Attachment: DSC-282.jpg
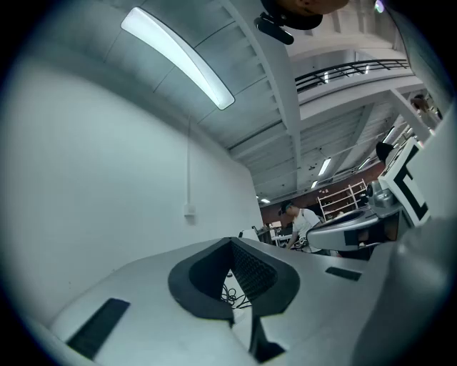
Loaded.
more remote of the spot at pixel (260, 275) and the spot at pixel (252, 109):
the spot at pixel (252, 109)
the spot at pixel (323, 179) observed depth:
3.61m
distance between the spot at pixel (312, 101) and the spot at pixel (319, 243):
2.16m
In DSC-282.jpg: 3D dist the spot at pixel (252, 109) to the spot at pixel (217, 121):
0.52m
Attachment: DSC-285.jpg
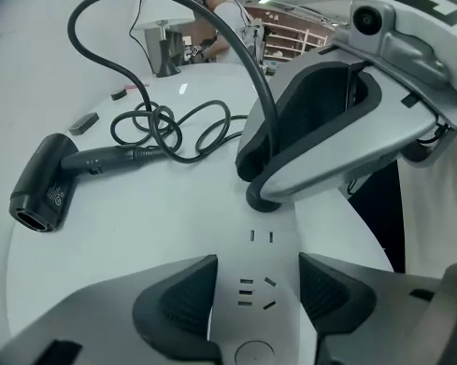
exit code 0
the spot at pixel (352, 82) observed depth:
0.05m
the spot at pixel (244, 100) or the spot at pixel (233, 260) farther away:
the spot at pixel (244, 100)
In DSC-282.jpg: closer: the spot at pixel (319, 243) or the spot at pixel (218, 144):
the spot at pixel (319, 243)
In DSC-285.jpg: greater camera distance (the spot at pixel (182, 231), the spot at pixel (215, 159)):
the spot at pixel (215, 159)
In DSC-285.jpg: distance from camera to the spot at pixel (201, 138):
0.19m
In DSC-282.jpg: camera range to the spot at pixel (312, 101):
1.21m
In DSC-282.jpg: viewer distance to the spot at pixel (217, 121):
1.46m
